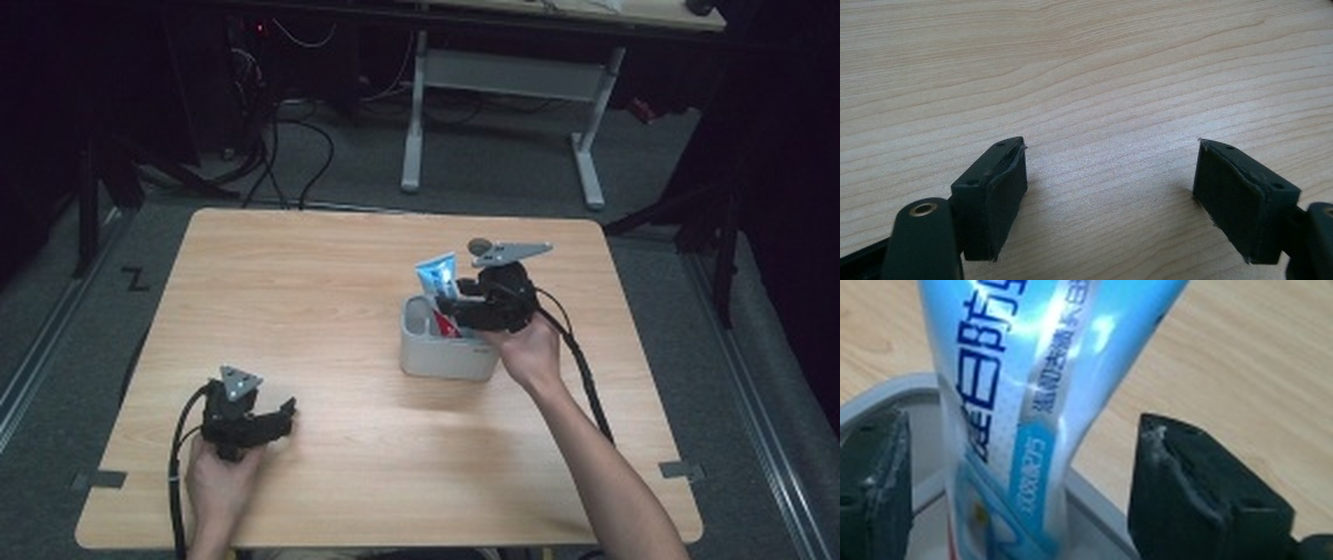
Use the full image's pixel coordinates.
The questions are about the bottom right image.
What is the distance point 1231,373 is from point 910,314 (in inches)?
7.36

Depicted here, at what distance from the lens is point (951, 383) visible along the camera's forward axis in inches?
3.60

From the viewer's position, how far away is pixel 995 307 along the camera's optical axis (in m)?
0.093

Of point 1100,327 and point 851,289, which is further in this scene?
point 851,289

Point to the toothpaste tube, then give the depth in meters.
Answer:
[1038, 350], 0.092 meters

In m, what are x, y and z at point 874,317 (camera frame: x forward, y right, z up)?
(0.322, -0.128, 0.063)

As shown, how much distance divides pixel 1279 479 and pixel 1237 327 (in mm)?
102

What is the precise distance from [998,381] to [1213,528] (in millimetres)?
41

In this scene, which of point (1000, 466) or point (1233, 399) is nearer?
point (1000, 466)

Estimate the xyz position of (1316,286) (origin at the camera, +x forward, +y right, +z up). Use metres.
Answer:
(0.378, 0.137, 0.082)

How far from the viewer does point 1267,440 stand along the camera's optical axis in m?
0.302

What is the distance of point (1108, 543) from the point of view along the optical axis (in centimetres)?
14.1

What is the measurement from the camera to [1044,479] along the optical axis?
97 millimetres

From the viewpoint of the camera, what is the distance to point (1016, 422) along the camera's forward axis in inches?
3.72

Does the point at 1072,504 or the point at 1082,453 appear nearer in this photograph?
the point at 1072,504

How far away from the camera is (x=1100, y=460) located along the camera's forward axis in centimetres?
28.2

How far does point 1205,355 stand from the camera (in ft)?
1.091

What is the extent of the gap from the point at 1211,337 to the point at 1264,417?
0.192 ft
